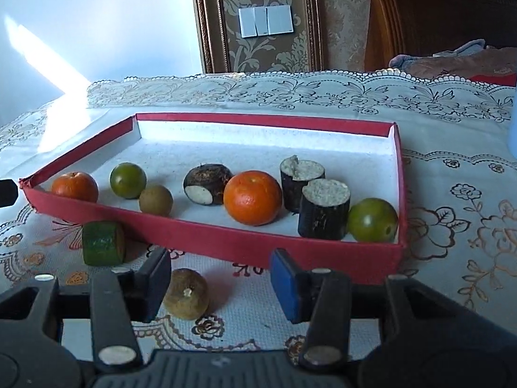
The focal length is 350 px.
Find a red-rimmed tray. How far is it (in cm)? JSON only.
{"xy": [357, 152], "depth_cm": 33.6}
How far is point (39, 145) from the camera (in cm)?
49.7
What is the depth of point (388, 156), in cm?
32.2
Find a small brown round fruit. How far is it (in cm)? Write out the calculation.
Location: (155, 199)
Edge pixels: (139, 196), (172, 202)
Size in pixels = √((172 − 139)² + (202 − 196)²) = 34 px
Actual size ≈ 2.7 cm
Distance from the camera = focal length × actual size / size in pixels = 350 × 2.7 / 34 = 27.8 cm
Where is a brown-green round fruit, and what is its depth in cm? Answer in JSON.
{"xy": [187, 297], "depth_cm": 18.1}
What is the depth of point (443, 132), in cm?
36.1
